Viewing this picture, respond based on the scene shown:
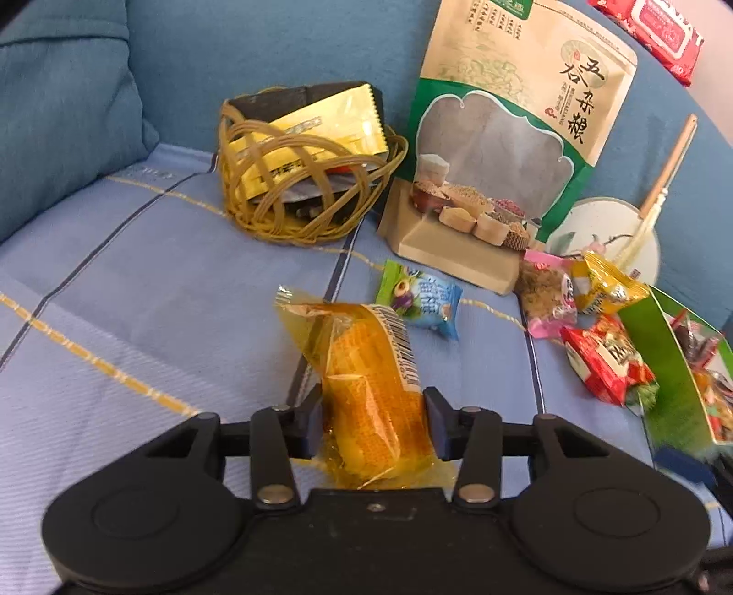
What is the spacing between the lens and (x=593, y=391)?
0.750ft

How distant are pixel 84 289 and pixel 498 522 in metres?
0.21

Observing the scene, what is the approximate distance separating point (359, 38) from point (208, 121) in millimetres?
164

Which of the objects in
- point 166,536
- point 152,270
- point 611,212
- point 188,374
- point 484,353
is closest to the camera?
point 166,536

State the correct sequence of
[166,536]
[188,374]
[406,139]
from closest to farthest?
[166,536] < [188,374] < [406,139]

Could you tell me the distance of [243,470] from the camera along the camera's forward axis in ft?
0.39

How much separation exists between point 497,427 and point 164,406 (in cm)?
13.0

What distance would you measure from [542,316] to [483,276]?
0.06m

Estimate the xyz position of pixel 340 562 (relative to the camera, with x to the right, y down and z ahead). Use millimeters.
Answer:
(-6, 40, 44)

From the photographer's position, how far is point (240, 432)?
0.09m

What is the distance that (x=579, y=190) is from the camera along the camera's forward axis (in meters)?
0.25

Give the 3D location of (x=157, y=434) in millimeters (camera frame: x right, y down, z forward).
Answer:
(-91, 50, 114)

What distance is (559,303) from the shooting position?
250 millimetres

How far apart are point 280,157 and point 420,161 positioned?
0.361ft

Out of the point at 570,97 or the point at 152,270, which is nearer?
the point at 152,270

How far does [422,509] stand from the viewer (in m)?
0.06

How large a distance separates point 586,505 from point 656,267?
1.306ft

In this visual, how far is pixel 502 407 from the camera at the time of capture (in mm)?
195

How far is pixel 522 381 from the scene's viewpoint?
21.6cm

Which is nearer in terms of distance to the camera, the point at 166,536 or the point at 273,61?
the point at 166,536

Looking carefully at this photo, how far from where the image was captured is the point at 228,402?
0.14 m

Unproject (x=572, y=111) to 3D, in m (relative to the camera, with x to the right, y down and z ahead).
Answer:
(0.156, -0.161, 0.201)

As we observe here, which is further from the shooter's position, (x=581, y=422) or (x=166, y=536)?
(x=581, y=422)
